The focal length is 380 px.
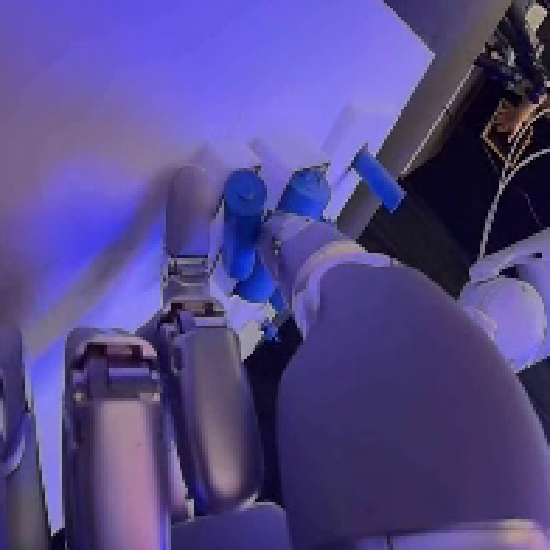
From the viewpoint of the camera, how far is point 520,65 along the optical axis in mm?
650

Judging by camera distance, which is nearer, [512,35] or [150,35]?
[150,35]

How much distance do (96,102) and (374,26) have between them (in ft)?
0.479

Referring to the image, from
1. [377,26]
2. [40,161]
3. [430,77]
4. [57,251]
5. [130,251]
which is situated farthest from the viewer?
[430,77]

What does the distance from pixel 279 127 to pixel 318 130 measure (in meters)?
0.044

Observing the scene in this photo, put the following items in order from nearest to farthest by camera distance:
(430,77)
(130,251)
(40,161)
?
(40,161) < (130,251) < (430,77)

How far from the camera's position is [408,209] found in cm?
240.3

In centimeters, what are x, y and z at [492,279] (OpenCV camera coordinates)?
(25.1, 0.2, 39.7)

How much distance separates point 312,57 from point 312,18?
1.7cm

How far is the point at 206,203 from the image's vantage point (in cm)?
11.8

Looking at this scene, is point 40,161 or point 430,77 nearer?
point 40,161

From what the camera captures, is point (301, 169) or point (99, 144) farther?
point (301, 169)

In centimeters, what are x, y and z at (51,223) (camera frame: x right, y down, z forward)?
(-5.7, -1.1, 8.7)

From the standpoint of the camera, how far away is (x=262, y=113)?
140 millimetres

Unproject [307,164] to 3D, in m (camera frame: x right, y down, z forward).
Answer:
(0.014, -0.038, 0.158)

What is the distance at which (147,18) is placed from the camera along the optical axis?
74mm

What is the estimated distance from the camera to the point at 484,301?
38.5cm

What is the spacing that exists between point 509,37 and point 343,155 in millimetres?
675

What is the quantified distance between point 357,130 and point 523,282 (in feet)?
0.925

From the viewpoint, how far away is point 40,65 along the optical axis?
6.0cm

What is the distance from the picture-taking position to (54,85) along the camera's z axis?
0.066 meters

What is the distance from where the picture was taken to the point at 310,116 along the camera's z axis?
0.575ft

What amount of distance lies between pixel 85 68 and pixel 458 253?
2.777m
